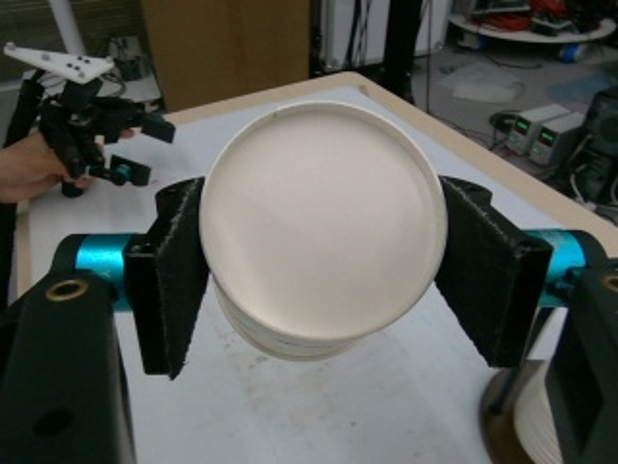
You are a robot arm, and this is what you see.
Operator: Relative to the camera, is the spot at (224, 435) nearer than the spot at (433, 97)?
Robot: yes
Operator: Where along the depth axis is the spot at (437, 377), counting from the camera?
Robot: Roughly 0.32 meters from the viewpoint.
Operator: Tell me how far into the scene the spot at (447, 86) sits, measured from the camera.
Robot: The spot at (447, 86) sits about 2.36 meters away.
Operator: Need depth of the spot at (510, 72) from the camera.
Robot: It's roughly 2.49 meters from the lens.
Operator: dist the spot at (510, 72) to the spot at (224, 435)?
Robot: Straight line: 2.74 meters.
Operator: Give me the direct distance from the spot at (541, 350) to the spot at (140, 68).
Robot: Straight line: 2.21 meters.
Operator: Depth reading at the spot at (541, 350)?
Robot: I'd estimate 0.34 meters.
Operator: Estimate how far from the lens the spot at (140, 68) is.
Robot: It's about 2.06 meters away.
